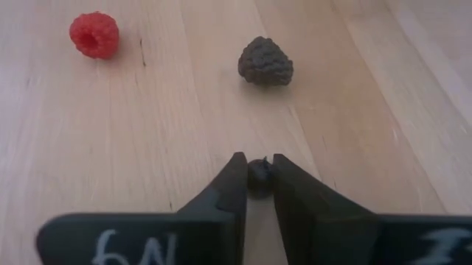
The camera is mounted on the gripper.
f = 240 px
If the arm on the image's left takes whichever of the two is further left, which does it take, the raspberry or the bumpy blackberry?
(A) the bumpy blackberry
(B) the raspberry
B
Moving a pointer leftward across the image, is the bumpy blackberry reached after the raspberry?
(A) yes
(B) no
B
